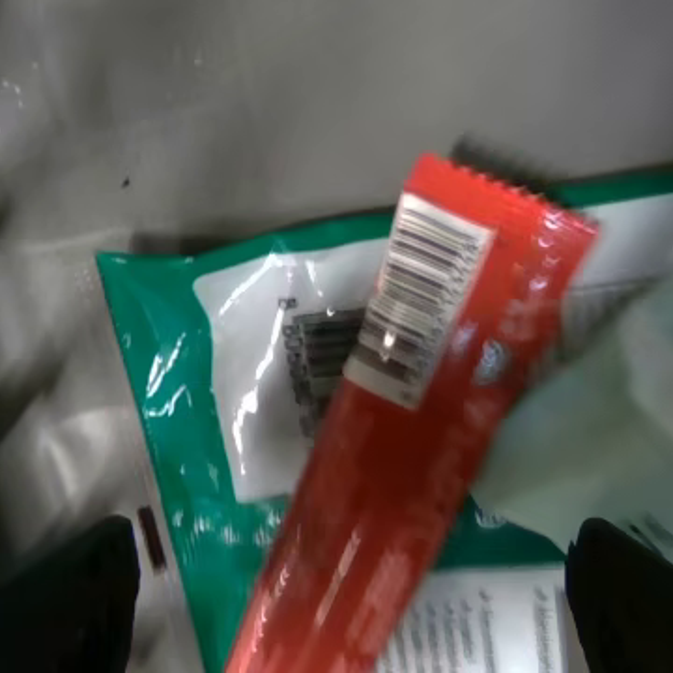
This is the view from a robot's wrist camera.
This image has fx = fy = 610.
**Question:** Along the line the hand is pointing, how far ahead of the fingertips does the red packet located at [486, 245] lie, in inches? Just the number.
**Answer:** 1.1

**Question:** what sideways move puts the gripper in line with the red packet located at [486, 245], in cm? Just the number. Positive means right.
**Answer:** 2.5

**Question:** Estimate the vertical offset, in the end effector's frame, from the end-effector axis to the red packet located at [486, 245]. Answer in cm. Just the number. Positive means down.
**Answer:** -4.1

